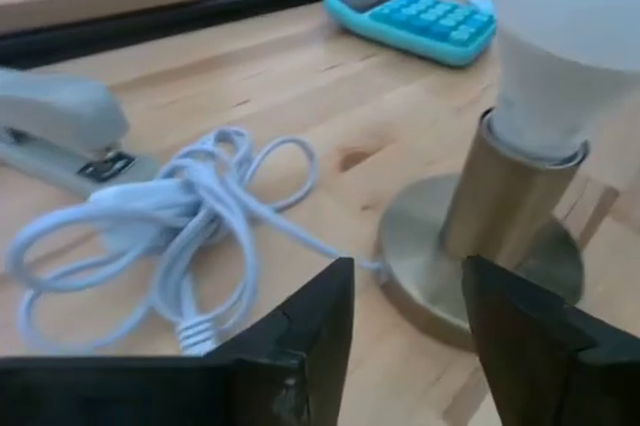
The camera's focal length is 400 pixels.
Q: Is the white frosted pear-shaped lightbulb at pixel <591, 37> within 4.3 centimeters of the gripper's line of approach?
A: No.
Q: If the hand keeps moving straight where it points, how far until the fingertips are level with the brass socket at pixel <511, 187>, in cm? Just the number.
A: 3.6
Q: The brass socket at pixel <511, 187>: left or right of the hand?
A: right
